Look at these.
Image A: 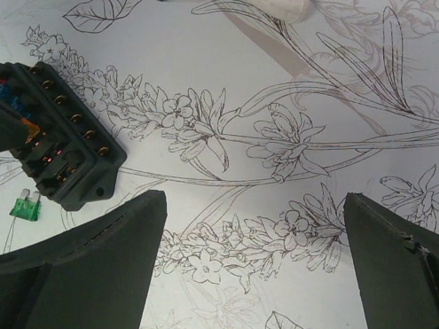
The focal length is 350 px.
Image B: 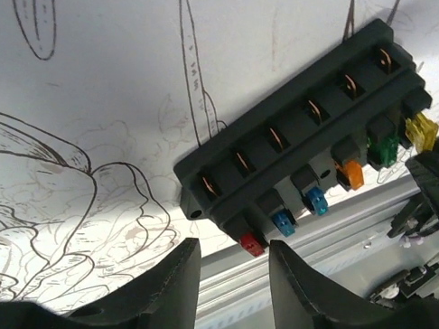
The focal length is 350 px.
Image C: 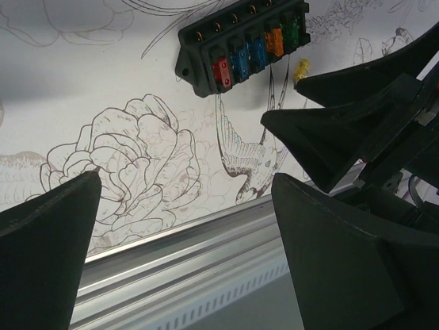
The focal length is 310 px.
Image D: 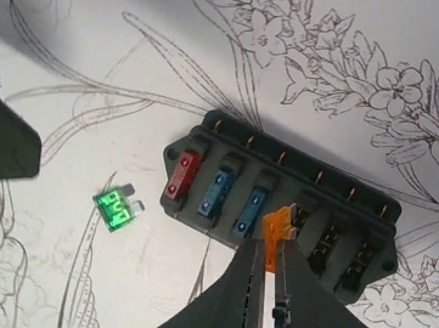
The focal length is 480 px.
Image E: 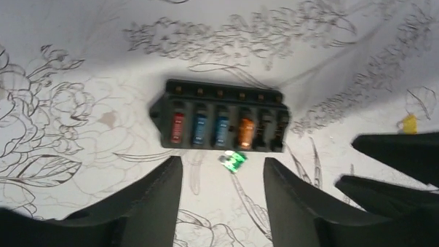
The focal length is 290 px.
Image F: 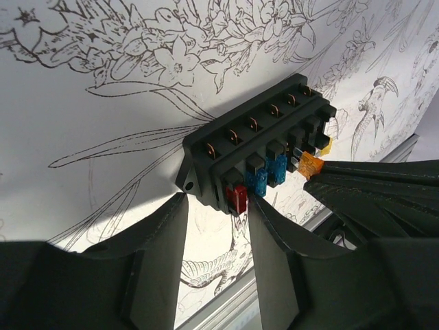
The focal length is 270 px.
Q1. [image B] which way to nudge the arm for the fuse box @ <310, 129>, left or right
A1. right

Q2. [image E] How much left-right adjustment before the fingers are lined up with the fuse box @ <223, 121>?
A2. right 0.5 cm

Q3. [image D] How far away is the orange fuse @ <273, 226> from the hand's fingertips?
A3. 1.0 cm

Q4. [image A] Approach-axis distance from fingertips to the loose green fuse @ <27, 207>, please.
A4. 4.1 cm

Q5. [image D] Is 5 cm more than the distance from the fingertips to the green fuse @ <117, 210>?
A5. no

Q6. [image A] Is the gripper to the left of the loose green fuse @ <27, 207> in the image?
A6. no

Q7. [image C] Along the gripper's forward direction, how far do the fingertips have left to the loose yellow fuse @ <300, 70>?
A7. 15.5 cm

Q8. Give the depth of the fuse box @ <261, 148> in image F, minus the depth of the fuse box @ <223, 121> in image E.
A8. -6.9 cm

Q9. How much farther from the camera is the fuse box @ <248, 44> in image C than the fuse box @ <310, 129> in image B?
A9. 8.5 cm

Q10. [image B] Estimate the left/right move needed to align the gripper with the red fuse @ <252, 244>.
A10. right 1.2 cm

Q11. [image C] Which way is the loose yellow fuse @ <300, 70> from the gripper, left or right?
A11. right

